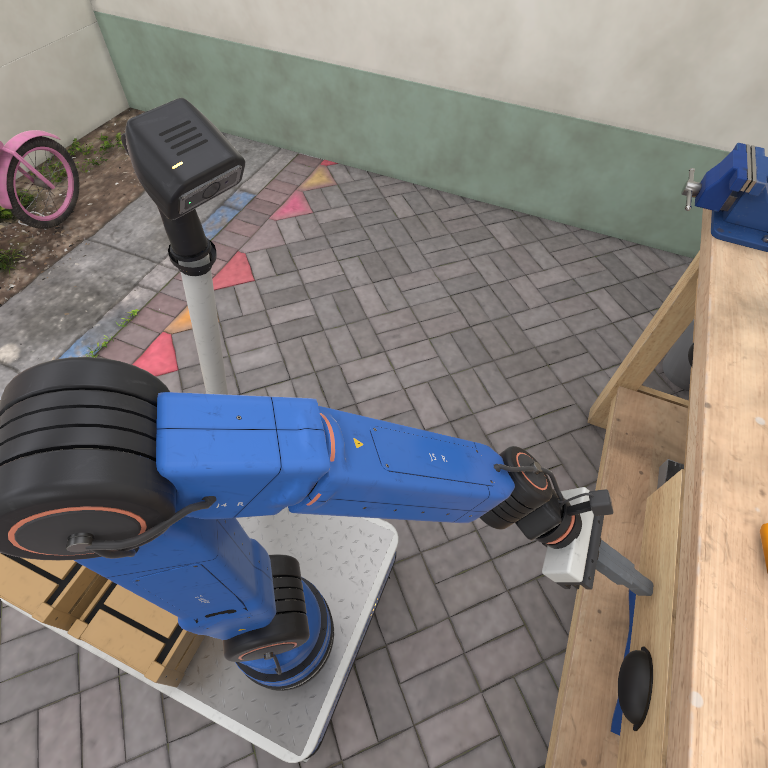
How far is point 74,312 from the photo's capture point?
2.022 meters

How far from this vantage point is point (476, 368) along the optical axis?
1913 millimetres

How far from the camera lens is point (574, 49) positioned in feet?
6.274

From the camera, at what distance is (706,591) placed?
603mm

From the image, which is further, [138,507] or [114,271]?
[114,271]

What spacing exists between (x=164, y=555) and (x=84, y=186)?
2.771 metres

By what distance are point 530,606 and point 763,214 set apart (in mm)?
1129

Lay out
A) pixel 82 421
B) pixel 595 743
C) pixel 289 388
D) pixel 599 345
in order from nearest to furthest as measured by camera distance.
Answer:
1. pixel 82 421
2. pixel 595 743
3. pixel 289 388
4. pixel 599 345

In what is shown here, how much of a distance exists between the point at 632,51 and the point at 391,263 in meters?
1.220

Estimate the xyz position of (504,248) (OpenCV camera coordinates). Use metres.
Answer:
(0.581, -0.654, 2.346)

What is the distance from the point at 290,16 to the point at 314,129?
0.504 metres

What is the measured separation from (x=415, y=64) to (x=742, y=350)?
6.518 feet

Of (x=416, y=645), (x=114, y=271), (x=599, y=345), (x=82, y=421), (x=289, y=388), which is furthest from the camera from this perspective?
(x=114, y=271)

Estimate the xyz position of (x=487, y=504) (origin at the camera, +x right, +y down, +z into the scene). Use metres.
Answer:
(0.120, 0.139, 0.562)

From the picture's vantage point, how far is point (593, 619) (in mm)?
1167

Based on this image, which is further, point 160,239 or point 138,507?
point 160,239

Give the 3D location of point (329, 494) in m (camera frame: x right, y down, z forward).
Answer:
(-0.047, 0.096, 0.421)

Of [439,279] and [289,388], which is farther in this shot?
[439,279]

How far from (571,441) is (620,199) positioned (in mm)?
1267

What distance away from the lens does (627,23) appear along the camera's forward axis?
1.790 metres

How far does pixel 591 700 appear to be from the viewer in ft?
3.513

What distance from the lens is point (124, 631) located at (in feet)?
3.243

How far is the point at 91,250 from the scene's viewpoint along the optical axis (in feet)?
7.376
